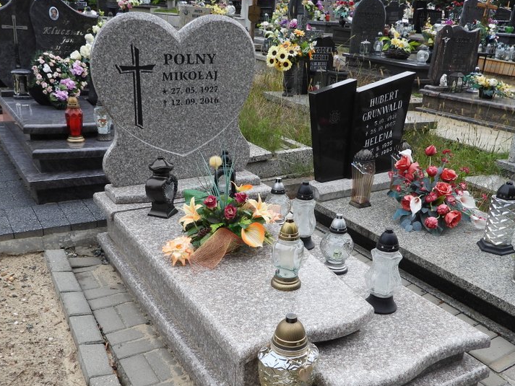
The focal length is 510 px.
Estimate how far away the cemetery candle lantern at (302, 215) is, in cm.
247.4
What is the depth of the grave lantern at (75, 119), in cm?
357.9
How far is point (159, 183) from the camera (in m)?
2.570
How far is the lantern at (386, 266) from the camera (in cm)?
198.0
